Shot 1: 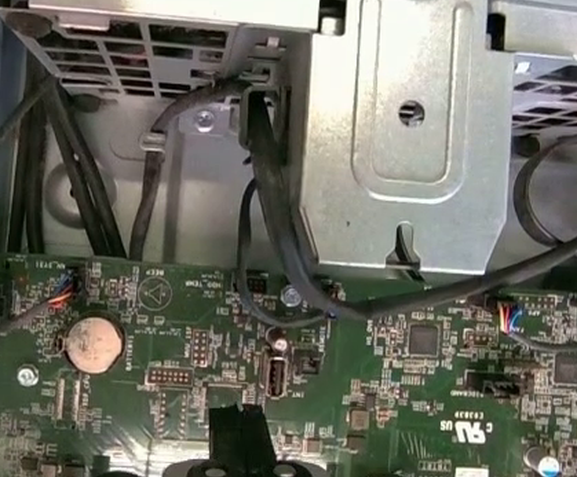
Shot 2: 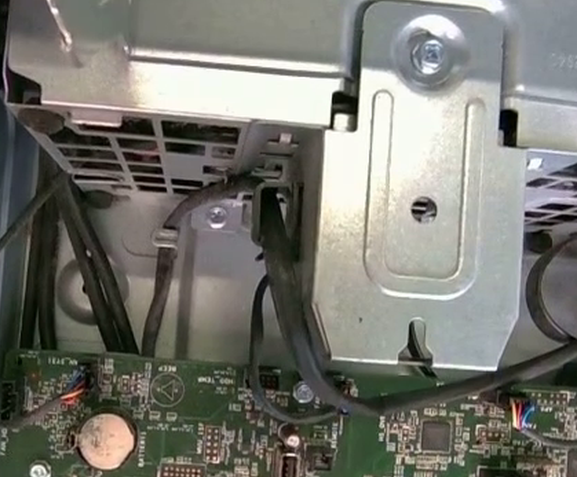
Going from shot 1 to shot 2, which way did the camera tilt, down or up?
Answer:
Up.
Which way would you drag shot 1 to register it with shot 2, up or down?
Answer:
Down.
